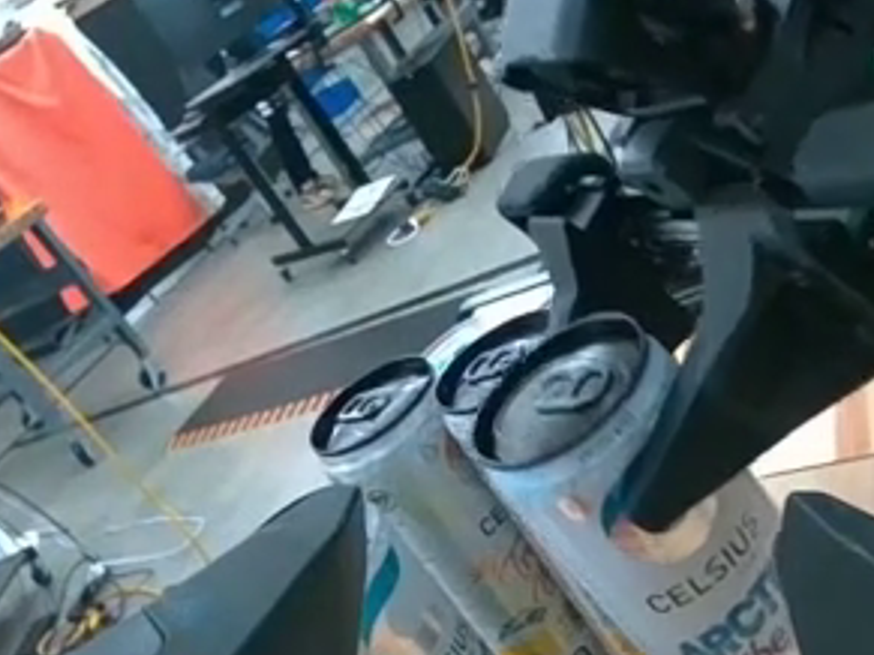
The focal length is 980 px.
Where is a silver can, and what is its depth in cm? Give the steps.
Position in the image: (680, 581)
Opposite edges: (610, 621), (771, 500)
Span in the image = √((771 - 610)² + (621 - 500)²) = 201 px
True span ≈ 5.5 cm
Distance from the camera = focal length × true span / span in the image = 980 × 5.5 / 201 = 26.8 cm
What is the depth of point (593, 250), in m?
0.295
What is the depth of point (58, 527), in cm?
352.0
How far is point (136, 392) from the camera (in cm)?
462.2
